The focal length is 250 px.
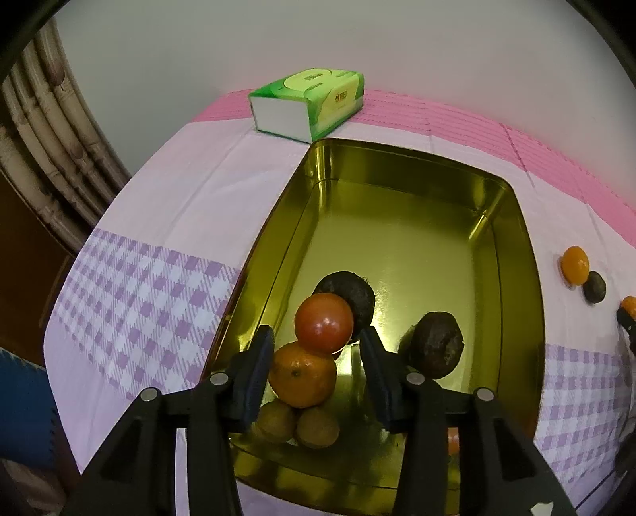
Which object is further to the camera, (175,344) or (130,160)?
(130,160)

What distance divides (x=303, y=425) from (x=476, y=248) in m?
0.186

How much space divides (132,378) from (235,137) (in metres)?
0.314

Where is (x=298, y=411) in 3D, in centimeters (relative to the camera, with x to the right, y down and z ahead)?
(-1.0, 7.9, 12.1)

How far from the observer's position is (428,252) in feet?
0.584

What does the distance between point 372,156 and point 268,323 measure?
15.5 cm

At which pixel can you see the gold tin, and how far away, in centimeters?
(513, 222), 14.4 centimeters

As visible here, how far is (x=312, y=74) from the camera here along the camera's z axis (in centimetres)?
24.6

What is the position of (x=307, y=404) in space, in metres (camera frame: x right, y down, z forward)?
(-0.005, 0.071, 0.116)

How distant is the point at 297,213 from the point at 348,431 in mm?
158

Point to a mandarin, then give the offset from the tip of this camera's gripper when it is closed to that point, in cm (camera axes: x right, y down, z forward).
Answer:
[302, 375], offset (-0.7, 1.9, -1.4)

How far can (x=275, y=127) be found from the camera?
269 mm

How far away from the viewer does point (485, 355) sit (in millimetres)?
135

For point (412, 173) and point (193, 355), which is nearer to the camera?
point (193, 355)

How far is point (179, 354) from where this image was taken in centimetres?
15.2

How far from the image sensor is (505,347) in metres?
0.130

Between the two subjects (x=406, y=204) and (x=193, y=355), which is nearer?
(x=193, y=355)

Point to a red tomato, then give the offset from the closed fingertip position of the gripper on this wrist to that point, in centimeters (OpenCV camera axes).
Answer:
[324, 322], offset (0.4, -1.0, -1.9)

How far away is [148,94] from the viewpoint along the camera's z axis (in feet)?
1.403

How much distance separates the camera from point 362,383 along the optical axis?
0.137 metres
